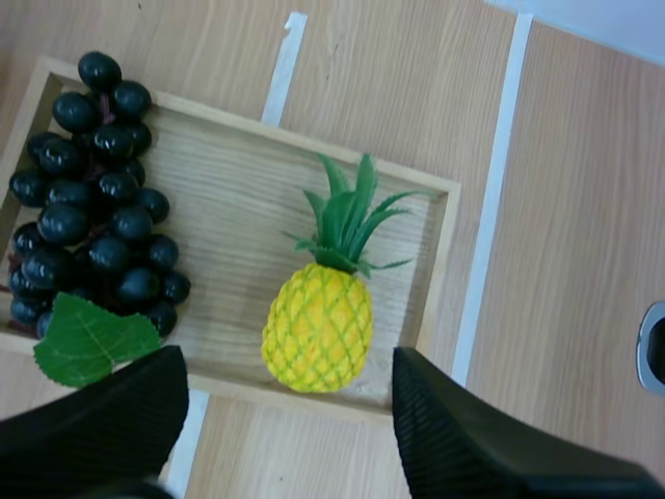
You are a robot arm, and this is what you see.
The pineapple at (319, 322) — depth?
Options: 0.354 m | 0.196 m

0.196 m

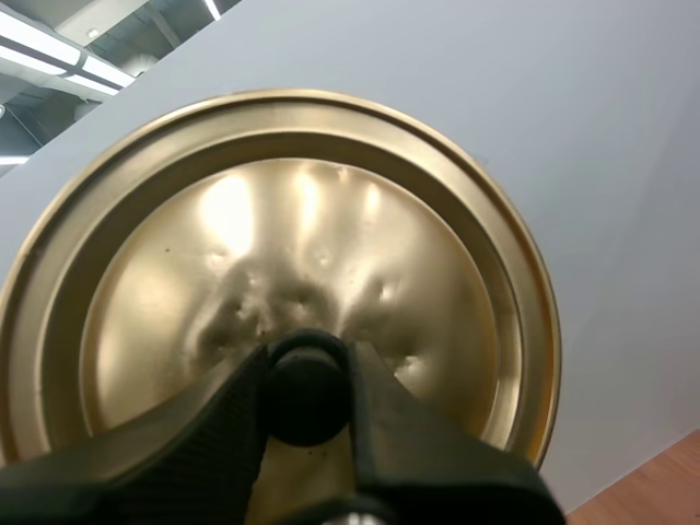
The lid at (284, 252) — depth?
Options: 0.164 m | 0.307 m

0.164 m

